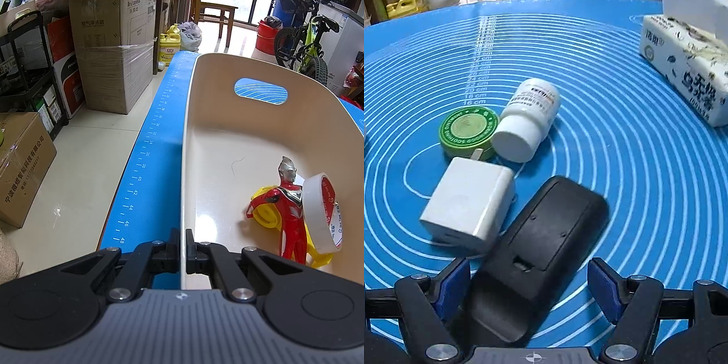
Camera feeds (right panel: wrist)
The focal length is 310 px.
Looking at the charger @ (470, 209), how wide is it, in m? 0.047 m.
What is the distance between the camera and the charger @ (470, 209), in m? 0.174 m.
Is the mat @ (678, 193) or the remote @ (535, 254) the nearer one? The remote.
